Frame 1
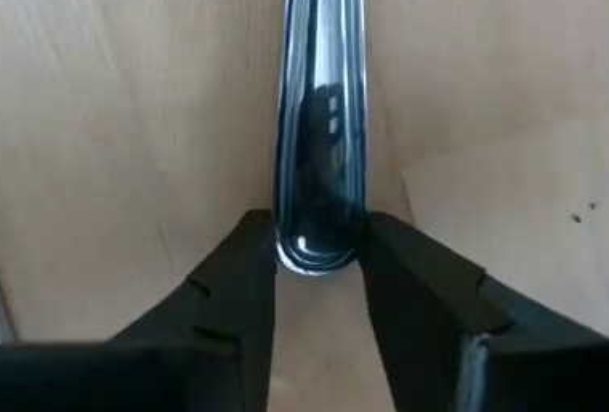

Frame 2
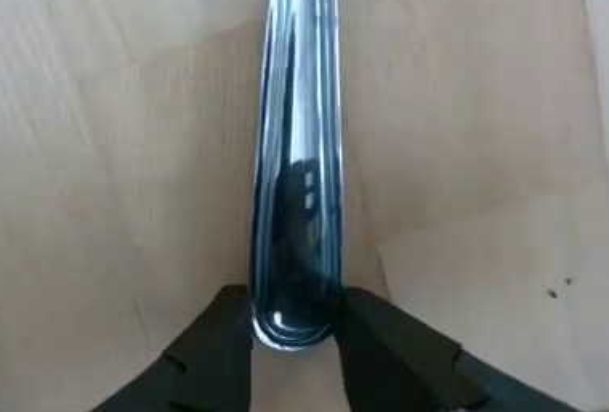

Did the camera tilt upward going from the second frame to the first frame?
no
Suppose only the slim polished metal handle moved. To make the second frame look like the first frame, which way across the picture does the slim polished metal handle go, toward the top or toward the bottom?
toward the top
